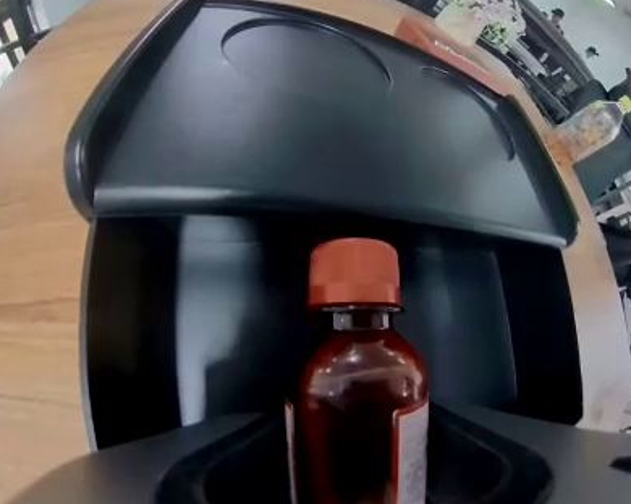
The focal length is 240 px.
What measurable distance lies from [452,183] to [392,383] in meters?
0.088

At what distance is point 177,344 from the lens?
0.327ft

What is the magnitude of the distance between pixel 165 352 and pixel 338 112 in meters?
0.126

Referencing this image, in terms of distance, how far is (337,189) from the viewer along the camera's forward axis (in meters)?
0.079

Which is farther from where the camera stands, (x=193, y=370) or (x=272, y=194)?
(x=193, y=370)

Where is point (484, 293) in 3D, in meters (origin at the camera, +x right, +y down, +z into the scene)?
(0.127, 0.030, 0.156)

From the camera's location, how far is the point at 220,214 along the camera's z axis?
7.2 centimetres

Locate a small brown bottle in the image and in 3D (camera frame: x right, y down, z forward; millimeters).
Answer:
[361, 427], at (15, 62, 73)

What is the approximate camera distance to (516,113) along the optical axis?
143 mm

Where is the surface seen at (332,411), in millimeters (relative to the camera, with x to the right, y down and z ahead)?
(5, 56, 76)

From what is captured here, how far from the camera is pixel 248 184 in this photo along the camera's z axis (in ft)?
0.232

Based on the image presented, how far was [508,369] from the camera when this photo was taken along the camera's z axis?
13.9 cm

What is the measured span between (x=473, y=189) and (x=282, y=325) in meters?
0.113

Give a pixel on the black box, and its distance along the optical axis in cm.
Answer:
(298, 120), 8.6 cm

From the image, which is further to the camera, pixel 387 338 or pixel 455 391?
pixel 455 391

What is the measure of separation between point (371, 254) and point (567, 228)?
5.59 inches

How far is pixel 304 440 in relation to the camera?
0.264ft

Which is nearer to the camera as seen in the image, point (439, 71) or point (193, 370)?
point (193, 370)

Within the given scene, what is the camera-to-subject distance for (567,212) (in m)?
0.111
